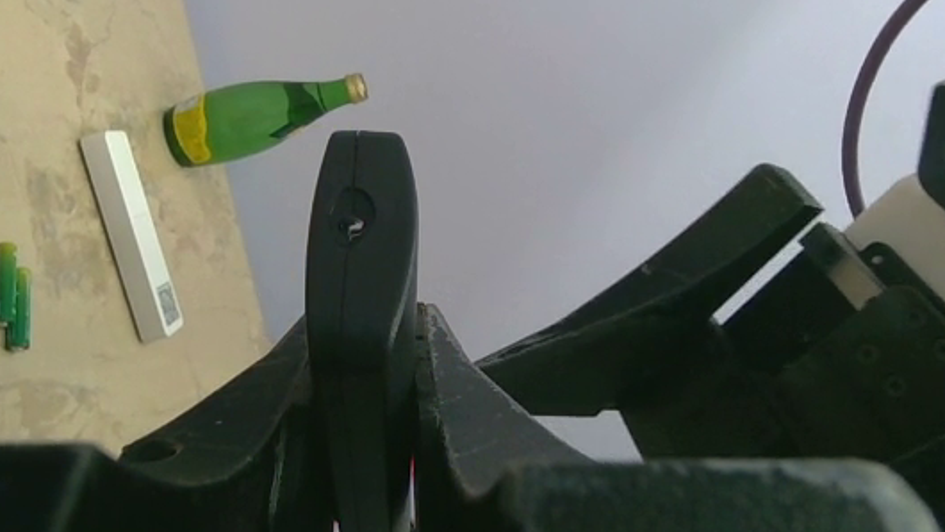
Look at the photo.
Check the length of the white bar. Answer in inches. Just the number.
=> 5.8
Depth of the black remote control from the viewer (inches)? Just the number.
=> 3.4
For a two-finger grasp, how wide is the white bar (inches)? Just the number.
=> 1.3
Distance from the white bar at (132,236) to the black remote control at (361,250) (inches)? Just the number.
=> 16.9
